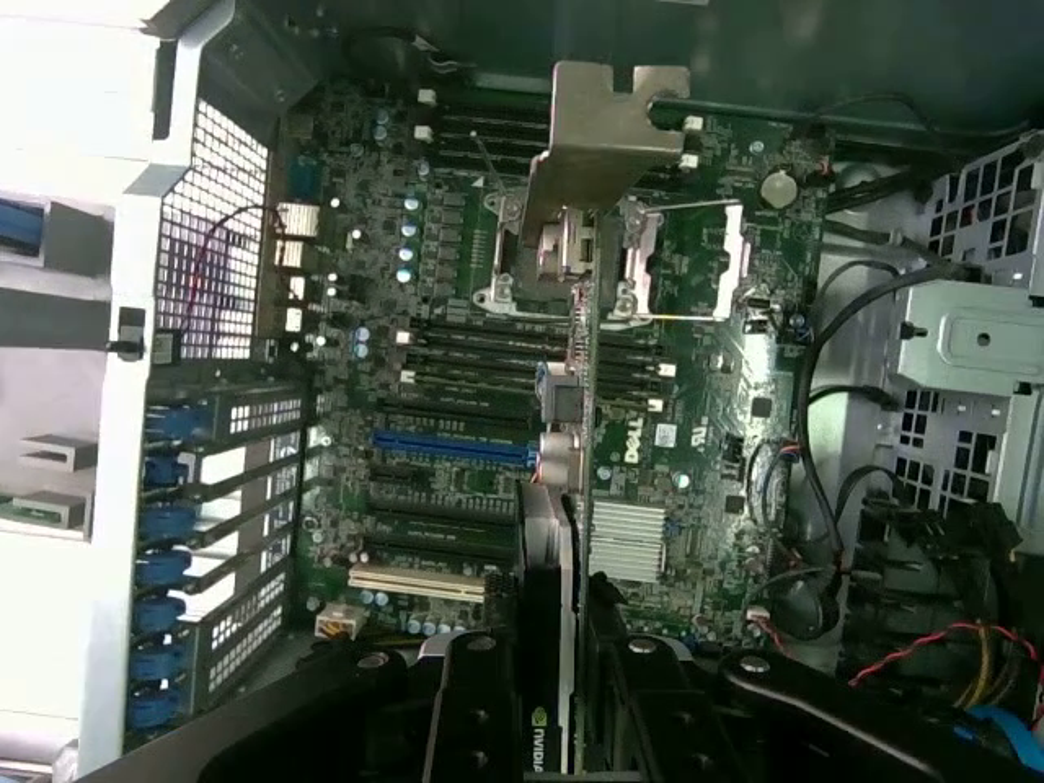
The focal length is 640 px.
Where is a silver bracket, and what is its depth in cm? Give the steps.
Pixel: (973, 335)
Opposite edges: (966, 392), (977, 284)
Span in pixels = sqrt((977 - 966)^2 + (392 - 284)^2) = 109 px
Physical span: about 4.9 cm
Distance = focal length * physical span / span in pixels = 640 * 4.9 / 109 = 28.8 cm
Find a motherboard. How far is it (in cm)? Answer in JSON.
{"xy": [441, 330], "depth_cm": 37.4}
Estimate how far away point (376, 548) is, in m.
0.384
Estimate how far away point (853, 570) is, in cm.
32.9
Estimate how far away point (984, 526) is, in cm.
28.1
